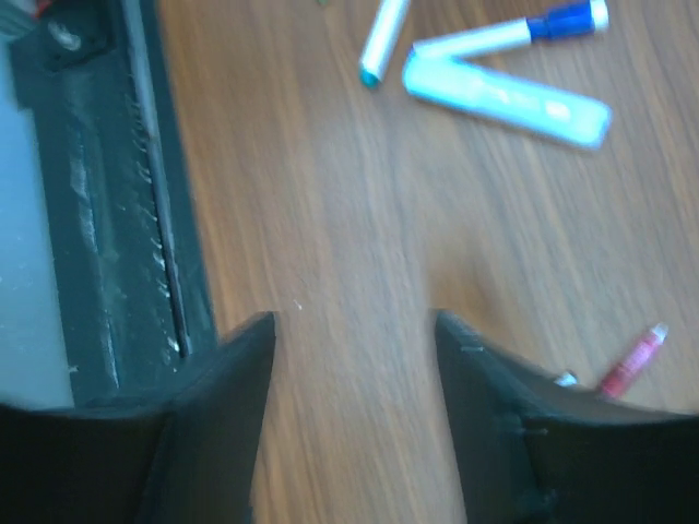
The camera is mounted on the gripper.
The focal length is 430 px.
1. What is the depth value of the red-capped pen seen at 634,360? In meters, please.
about 0.231 m
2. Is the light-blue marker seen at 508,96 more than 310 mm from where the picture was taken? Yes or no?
no
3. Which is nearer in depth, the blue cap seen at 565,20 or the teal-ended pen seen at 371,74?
the blue cap
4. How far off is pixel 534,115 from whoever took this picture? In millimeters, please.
about 241 mm
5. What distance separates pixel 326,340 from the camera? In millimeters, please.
about 294 mm
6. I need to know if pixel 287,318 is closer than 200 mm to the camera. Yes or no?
no
